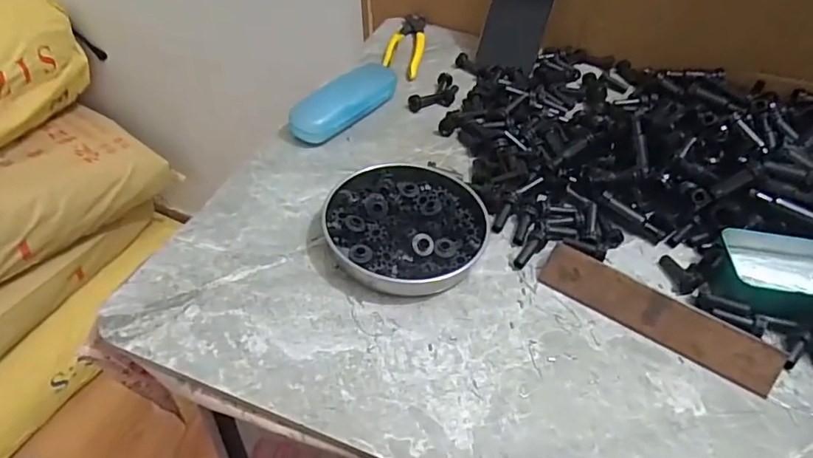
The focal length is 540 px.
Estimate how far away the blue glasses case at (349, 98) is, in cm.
59.2
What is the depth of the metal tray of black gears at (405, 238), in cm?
46.9
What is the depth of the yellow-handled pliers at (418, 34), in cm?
72.0
